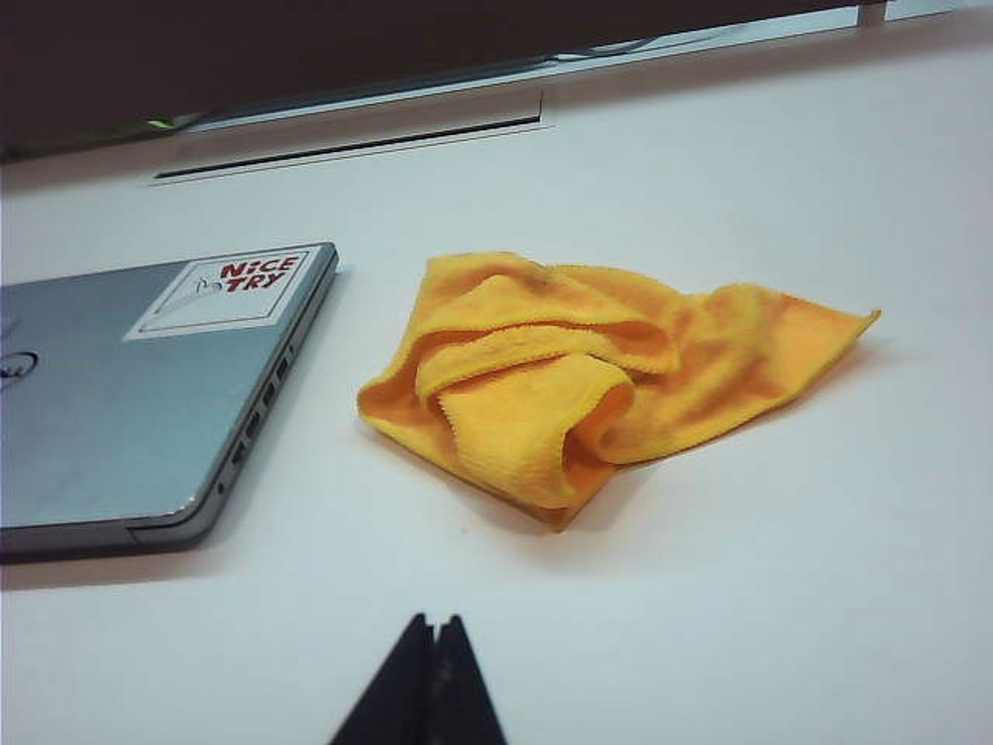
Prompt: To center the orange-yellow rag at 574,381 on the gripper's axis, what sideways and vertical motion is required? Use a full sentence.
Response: To line the gripper up with the orange-yellow rag at 574,381 in its own frame, it should move 32 mm to the right and 62 mm down.

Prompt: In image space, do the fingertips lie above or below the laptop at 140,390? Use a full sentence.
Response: The fingertips appear below the laptop at 140,390 in the image.

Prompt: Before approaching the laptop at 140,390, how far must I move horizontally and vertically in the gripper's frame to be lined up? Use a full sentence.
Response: To line the gripper up with the laptop at 140,390 in its own frame, it should move 174 mm to the left and 107 mm down.

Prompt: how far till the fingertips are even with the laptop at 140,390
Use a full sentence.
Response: To be level with the laptop at 140,390, the gripper must still advance 224 mm.

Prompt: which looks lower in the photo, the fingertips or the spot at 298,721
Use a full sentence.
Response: In the photo, the spot at 298,721 appears lower than the fingertips.

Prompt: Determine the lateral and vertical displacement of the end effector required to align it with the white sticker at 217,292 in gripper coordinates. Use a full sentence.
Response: To line the gripper up with the white sticker at 217,292 in its own frame, it should move 168 mm to the left and 98 mm down.

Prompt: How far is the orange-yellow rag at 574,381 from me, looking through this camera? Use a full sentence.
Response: The orange-yellow rag at 574,381 is at a depth of 269 mm.

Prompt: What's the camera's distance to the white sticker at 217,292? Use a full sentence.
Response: Relative to the camera, the white sticker at 217,292 sits at a depth of 419 mm.

